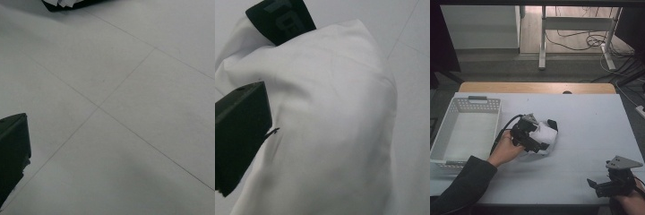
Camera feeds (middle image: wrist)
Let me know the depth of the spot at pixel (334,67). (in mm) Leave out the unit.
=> 110
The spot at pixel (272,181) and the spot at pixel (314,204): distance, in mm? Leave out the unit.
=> 25
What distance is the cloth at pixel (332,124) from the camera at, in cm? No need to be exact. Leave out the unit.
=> 9
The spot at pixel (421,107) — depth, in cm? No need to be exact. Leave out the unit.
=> 18
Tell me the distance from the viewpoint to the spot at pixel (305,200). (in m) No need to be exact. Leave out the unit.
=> 0.09
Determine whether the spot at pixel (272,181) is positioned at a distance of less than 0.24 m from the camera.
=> yes
